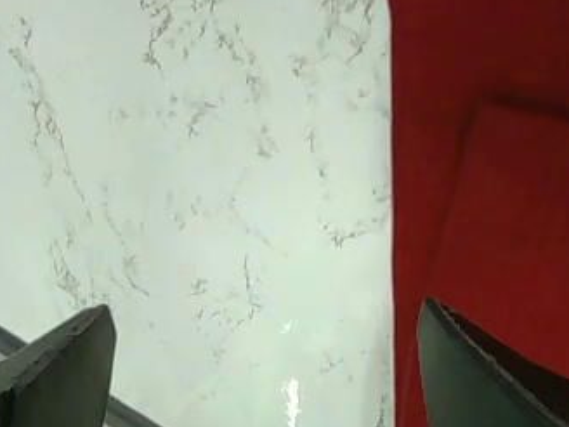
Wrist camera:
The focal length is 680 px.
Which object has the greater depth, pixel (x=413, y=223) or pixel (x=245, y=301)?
Pixel (x=245, y=301)
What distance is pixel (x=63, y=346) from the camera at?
Approx. 114 millimeters
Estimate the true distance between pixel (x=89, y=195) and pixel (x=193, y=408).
Approx. 114 millimeters
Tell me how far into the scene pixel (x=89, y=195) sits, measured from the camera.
Approx. 301 millimeters
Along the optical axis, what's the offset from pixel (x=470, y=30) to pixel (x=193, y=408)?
Approx. 148 millimeters
